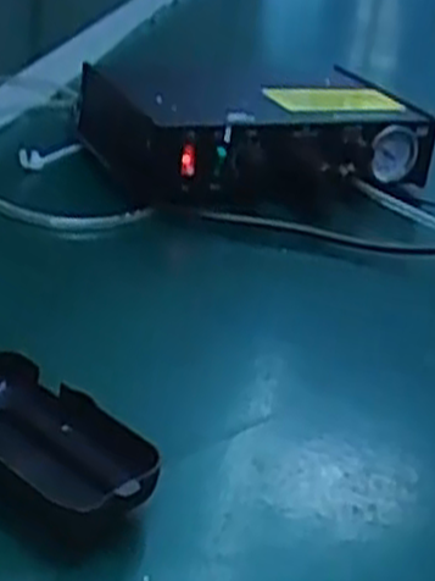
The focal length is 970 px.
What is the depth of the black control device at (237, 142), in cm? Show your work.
Endpoints: (77, 128), (434, 140)
Physical span ≈ 27.8 cm
Apparent span = √((434 − 77)² + (140 − 128)²) = 357 px
Distance = focal length × physical span ÷ apparent span = 970 × 27.8 ÷ 357 = 75.5 cm
